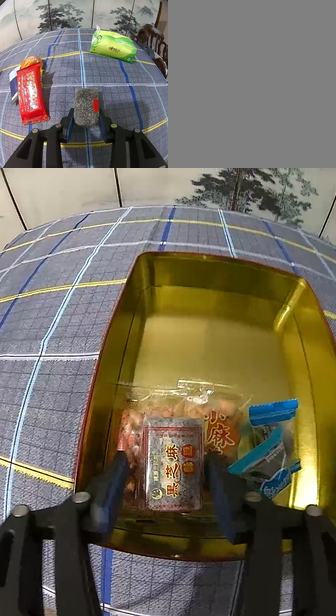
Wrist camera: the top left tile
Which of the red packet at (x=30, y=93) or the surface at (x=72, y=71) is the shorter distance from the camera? the red packet at (x=30, y=93)
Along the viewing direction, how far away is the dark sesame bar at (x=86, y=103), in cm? roughly 10.8 centimetres
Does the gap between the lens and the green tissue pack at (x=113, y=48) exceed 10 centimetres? yep
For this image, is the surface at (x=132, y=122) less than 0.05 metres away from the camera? nope
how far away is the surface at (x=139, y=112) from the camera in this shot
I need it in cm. roughly 12.3 centimetres
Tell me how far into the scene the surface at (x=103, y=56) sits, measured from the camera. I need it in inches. roughly 8.2 inches
